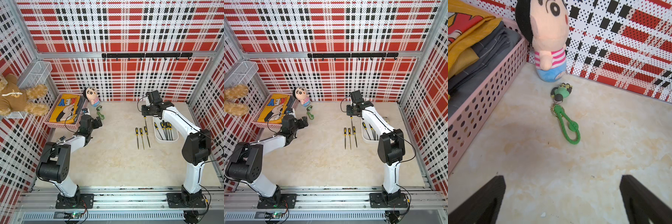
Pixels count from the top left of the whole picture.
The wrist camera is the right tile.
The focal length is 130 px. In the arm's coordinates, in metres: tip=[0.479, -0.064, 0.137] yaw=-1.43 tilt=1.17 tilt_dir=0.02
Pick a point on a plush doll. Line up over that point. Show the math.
Plush doll: pixel (546, 39)
Going straight down, the gripper lands at: (541, 201)
Error right in the image ≈ -0.029 m (measured parallel to the ground, though from here the point appears right of the landing spot)
Error up in the image ≈ 0.229 m
Image right, in the arm's axes = (cos(yaw), sin(yaw)) = (cos(-1.43), sin(-1.43)) = (0.140, -0.990)
Image up, in the arm's axes = (-sin(yaw), cos(yaw)) = (0.990, 0.140)
Move = error right * image right + error up * image up = -0.029 * (0.140, -0.990) + 0.229 * (0.990, 0.140) = (0.223, 0.061) m
Goal = tip + move = (0.479, -0.064) + (0.223, 0.061) = (0.702, -0.003) m
Length of the move = sqrt(0.223^2 + 0.061^2) = 0.231 m
Already lined up (within 0.02 m)? 0.231 >= 0.02, so no
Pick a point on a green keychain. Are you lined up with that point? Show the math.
Green keychain: pixel (567, 120)
Going straight down, the gripper lands at: (541, 201)
Error right in the image ≈ 0.043 m
Error up in the image ≈ 0.139 m
Image right, in the arm's axes = (cos(yaw), sin(yaw)) = (cos(-1.43), sin(-1.43)) = (0.140, -0.990)
Image up, in the arm's axes = (-sin(yaw), cos(yaw)) = (0.990, 0.140)
Move = error right * image right + error up * image up = 0.043 * (0.140, -0.990) + 0.139 * (0.990, 0.140) = (0.144, -0.023) m
Goal = tip + move = (0.479, -0.064) + (0.144, -0.023) = (0.623, -0.087) m
Length of the move = sqrt(0.144^2 + (-0.023)^2) = 0.146 m
Lined up (within 0.02 m)? 0.146 >= 0.02, so no
